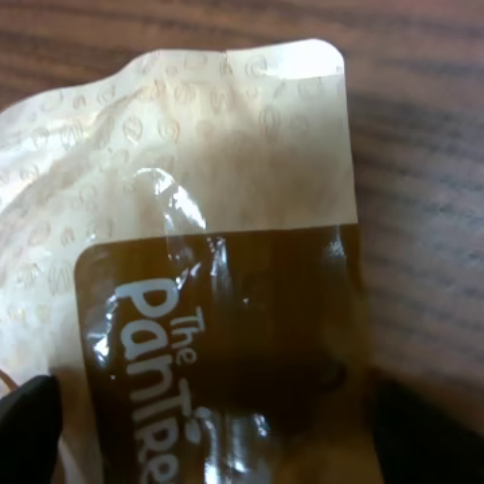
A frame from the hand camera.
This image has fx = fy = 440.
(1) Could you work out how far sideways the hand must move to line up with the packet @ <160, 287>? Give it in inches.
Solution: left 0.5 inches
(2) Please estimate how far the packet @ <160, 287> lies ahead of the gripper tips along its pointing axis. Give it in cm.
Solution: 1.1 centimeters
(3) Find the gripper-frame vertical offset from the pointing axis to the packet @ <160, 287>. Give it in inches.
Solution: up 0.9 inches
